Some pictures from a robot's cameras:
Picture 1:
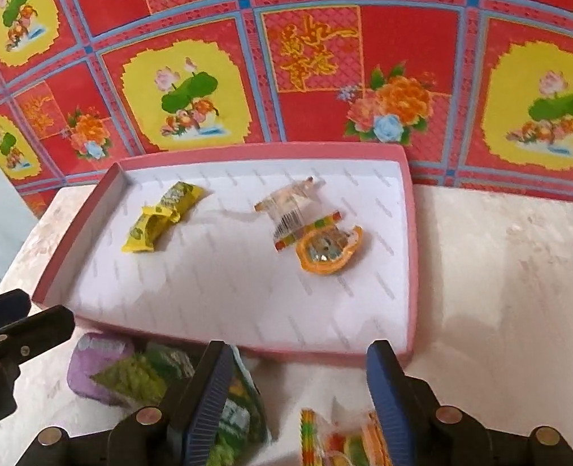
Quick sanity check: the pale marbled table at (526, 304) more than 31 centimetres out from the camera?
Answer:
no
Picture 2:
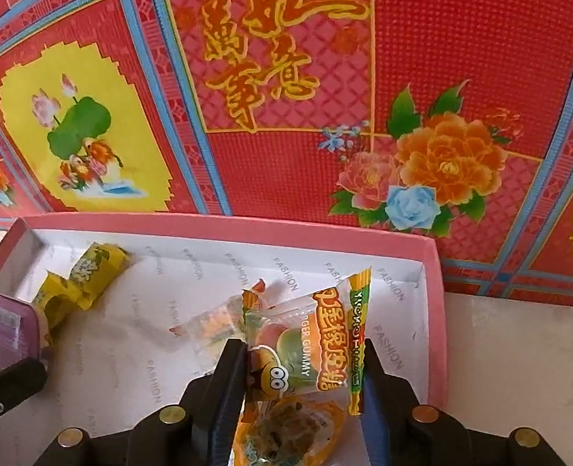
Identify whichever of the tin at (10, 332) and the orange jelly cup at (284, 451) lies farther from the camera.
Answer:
tin
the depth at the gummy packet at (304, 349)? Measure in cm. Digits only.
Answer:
10.5
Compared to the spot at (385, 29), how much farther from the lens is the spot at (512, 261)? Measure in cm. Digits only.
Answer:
5.4
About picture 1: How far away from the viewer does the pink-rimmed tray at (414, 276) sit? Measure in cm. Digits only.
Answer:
18.5
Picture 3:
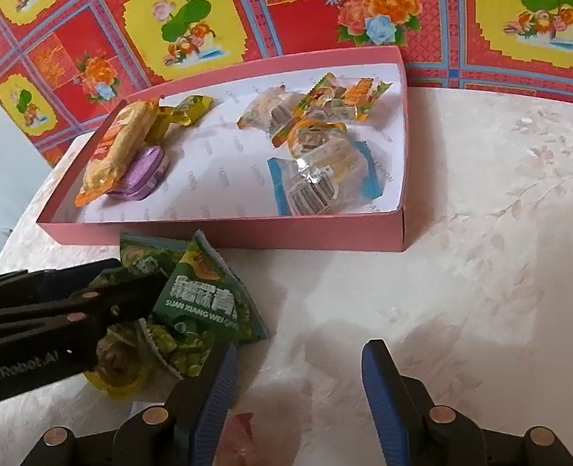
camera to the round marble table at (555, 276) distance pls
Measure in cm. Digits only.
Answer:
13.0
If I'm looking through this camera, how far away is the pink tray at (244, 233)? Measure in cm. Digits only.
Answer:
17.8
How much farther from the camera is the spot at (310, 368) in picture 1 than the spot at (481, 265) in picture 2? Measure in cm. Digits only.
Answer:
4.1
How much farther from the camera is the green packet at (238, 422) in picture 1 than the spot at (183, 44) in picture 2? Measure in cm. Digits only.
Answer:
4.2
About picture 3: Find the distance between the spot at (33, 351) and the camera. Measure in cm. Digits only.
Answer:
8.3
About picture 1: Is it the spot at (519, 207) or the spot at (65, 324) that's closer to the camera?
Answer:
spot at (65, 324)
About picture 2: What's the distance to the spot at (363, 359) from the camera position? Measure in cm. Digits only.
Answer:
9.8
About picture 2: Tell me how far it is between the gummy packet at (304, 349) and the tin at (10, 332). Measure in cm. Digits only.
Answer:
15.7
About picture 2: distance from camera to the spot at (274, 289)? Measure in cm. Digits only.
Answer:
17.2
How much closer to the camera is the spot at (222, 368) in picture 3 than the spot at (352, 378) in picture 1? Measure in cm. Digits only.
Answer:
8.2
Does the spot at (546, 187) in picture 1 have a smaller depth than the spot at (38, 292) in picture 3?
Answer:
no
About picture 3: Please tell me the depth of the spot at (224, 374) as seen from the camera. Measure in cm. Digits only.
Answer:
9.9
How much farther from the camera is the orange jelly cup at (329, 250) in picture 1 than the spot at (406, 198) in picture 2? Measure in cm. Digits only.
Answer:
8.7
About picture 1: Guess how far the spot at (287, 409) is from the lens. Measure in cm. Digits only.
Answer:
17.5
